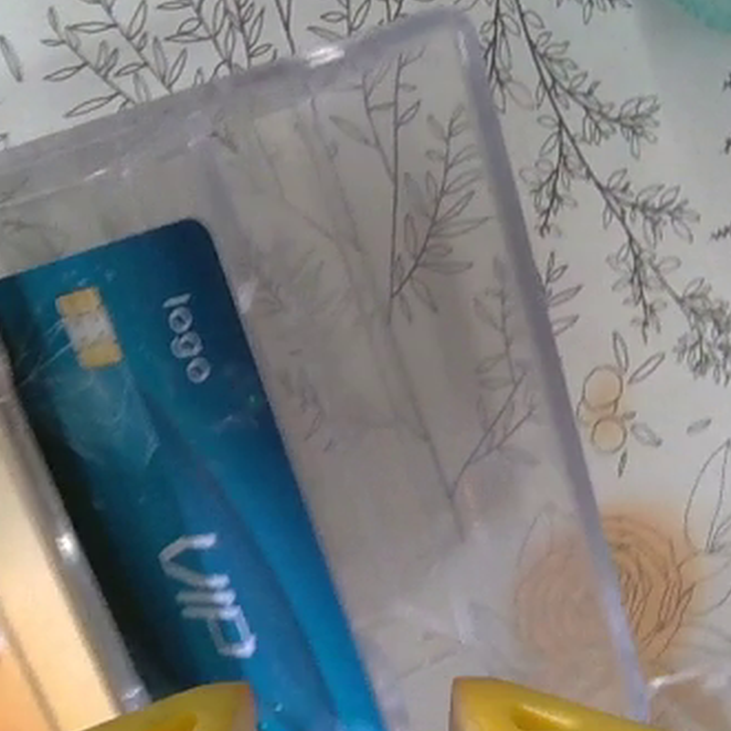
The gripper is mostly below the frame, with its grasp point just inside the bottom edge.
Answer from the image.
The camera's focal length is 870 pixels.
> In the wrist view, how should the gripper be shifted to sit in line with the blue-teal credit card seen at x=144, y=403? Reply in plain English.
2.9 cm left and 1.9 cm up should do it.
